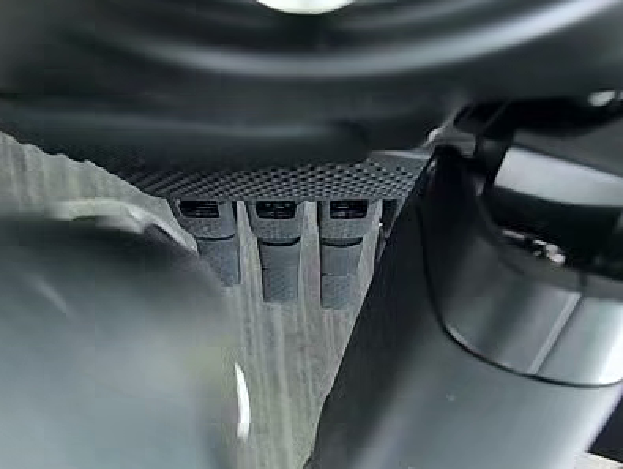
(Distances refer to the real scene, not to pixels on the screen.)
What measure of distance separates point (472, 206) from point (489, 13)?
20 mm

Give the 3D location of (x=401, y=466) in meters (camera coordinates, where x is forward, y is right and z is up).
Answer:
(0.068, 0.014, -0.035)

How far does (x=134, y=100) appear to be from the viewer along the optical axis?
5.7 cm

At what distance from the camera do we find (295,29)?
0.050m

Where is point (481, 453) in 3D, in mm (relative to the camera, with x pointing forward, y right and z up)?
(63, 24, -31)

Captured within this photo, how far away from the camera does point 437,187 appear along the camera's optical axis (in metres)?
0.063

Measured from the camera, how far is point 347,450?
0.075 meters

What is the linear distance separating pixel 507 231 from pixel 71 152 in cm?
6.0

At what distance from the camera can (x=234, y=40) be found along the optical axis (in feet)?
0.164

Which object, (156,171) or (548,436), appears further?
(156,171)

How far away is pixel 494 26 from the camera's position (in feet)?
0.157

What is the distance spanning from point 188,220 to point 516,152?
94 millimetres

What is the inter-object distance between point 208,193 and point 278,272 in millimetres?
69

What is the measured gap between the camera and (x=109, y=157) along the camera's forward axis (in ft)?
0.229

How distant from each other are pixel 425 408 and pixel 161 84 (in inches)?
2.04

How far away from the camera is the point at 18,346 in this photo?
0.085m

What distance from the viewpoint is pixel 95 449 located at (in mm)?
86

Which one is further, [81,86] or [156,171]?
[156,171]

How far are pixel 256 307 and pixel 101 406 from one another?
592 mm

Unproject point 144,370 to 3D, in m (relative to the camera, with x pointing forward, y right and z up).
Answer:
(0.095, -0.034, -0.028)
